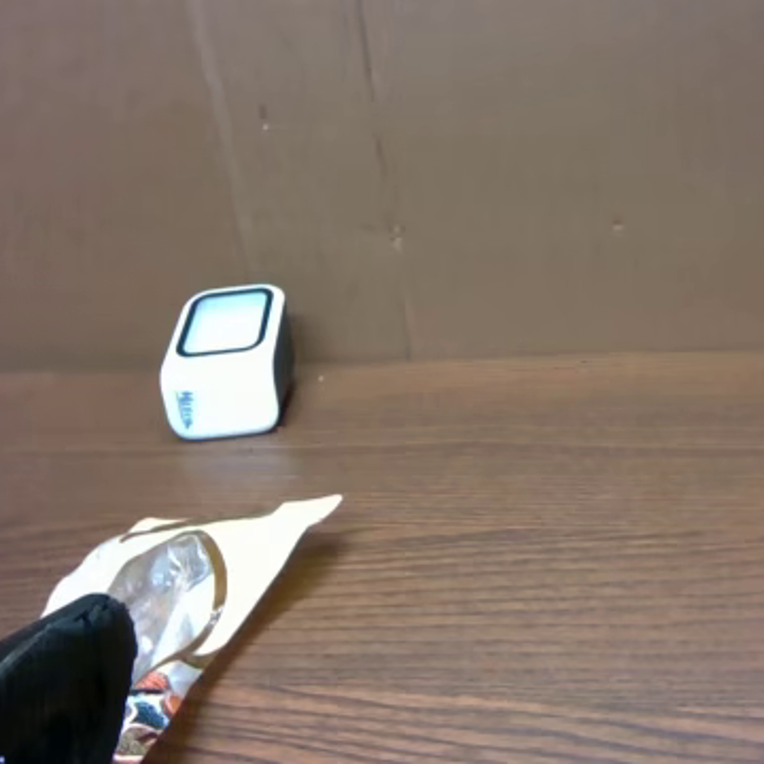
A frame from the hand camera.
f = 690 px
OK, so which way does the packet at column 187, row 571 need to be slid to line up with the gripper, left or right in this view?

right

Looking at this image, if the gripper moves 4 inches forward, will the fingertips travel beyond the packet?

no

